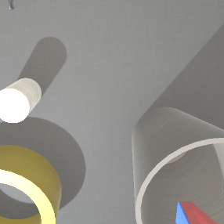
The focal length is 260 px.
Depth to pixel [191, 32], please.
approx. 0.227 metres
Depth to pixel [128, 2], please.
approx. 0.217 metres
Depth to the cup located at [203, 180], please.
approx. 0.217 metres
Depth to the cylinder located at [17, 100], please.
approx. 0.184 metres
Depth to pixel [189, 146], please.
approx. 0.136 metres
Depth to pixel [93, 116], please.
approx. 0.241 metres
